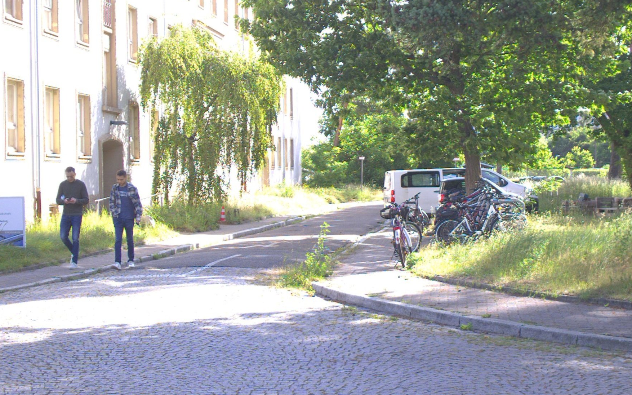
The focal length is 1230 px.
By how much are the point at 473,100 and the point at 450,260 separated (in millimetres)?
12841

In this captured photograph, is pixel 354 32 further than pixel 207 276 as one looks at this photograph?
Yes

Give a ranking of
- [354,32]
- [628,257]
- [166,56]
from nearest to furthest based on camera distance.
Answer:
1. [628,257]
2. [354,32]
3. [166,56]

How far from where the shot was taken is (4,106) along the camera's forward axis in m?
30.7

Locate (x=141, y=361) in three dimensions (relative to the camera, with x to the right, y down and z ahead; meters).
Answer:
(-1.49, 1.38, 10.50)

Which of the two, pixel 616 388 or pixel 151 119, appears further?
pixel 151 119

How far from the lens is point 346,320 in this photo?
13.7 m

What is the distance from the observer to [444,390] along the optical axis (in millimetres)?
8836

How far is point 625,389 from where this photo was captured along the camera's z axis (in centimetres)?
905

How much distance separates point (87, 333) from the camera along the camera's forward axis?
12400mm

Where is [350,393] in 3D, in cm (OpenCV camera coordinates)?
(24, 137, 873)

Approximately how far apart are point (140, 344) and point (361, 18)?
23.7 meters

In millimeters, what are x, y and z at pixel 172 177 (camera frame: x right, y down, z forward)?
(-4972, -703, 42827)

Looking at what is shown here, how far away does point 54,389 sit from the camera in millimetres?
8907

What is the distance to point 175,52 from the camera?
41762 millimetres

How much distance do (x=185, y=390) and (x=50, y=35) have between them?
26.8 m

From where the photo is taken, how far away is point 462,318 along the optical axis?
43.3ft

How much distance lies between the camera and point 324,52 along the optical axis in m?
30.6

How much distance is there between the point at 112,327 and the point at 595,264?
23.6 feet

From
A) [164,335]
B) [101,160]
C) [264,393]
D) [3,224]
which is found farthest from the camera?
[101,160]

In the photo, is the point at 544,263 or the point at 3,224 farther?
the point at 3,224

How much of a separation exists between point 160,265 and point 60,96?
46.7 feet

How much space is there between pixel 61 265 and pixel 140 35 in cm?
2214
